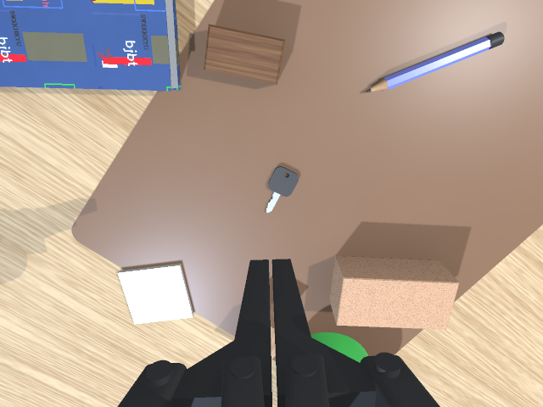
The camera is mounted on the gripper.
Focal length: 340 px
Who's farther from the camera here, the tile seen at (156, 293) or the block seen at (243, 54)? Return JSON.
Answer: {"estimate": "tile"}
Who's farther from the camera here, the spot at pixel (114, 332) or the box seen at (392, 292)? Return JSON.
Answer: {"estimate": "spot at pixel (114, 332)"}
Who's farther from the camera here, the spot at pixel (226, 251) or the pencil seen at (439, 62)? Return JSON.
Answer: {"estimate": "spot at pixel (226, 251)"}
Who's farther from the camera here, the spot at pixel (493, 325) or the spot at pixel (294, 58)? Return JSON.
Answer: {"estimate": "spot at pixel (493, 325)"}
Estimate the camera's range to the key seen at (281, 185). [cm] Return JSON.
Answer: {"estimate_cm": 29.3}
How far is the spot at pixel (312, 188) from where the picture was taken, in cm? Return JSON.
Answer: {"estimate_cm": 29.7}
What's the camera's distance to the spot at pixel (163, 226), in cm? Return JSON.
Answer: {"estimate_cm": 30.9}
What's the depth of the spot at pixel (265, 217) in this frame, in cm? Return JSON.
Answer: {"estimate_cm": 30.6}
